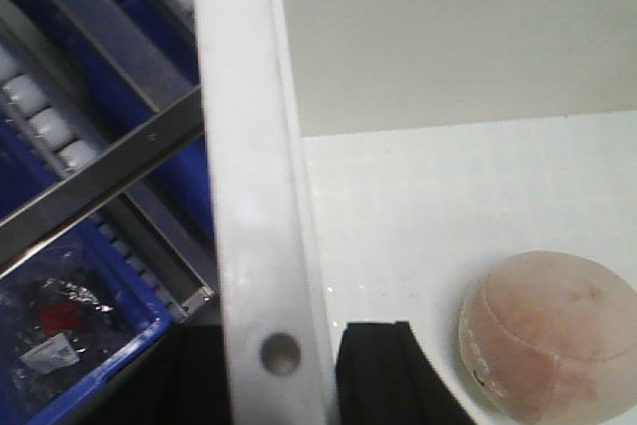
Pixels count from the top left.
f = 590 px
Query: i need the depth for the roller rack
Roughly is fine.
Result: 0.49 m
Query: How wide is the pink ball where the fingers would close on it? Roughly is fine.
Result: 0.08 m
